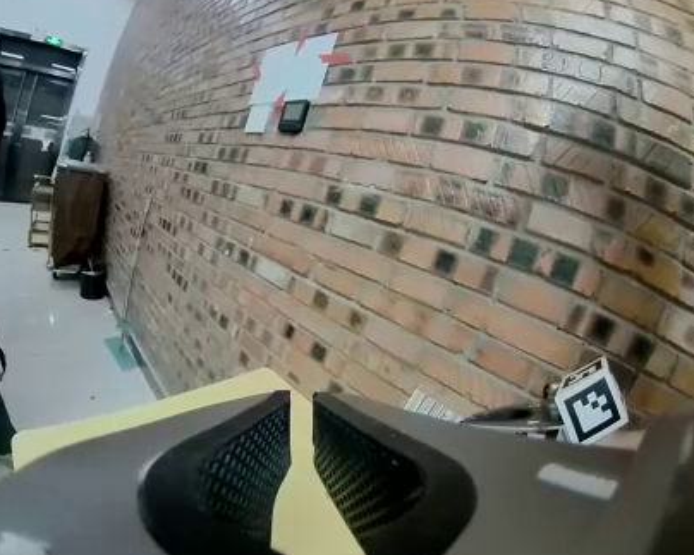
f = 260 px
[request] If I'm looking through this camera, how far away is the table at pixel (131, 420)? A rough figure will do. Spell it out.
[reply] Three hundred forty millimetres
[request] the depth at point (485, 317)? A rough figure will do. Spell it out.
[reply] Four hundred forty-six millimetres
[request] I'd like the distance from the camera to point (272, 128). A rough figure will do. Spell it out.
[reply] Six hundred sixty-four millimetres
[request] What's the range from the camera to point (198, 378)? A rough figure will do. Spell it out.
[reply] Eight hundred eighty-seven millimetres
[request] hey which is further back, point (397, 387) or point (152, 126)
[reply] Point (152, 126)
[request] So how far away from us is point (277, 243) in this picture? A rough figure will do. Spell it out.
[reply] Six hundred sixty-five millimetres
